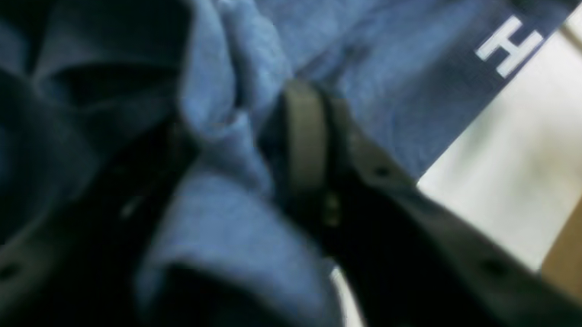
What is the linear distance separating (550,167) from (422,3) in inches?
4.85

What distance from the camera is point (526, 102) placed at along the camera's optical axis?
9.50 inches

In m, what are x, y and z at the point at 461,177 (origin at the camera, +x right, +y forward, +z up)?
(0.090, 0.230, -0.007)

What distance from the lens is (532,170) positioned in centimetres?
24.7

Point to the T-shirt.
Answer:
(65, 30)

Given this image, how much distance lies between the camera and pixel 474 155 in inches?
9.18

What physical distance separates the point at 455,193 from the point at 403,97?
0.06 metres

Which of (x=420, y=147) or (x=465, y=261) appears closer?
(x=465, y=261)

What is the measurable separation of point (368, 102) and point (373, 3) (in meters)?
0.05

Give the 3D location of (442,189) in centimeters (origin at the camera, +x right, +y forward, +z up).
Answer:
(7.8, 22.5, -1.3)

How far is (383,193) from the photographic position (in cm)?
7.9

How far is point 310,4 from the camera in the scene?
0.17 metres

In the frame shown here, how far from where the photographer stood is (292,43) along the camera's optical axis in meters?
0.17

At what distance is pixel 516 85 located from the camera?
23.7 cm

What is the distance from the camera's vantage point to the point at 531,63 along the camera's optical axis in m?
0.24

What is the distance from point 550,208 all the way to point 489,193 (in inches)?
1.75

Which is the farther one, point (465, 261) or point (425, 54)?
point (425, 54)
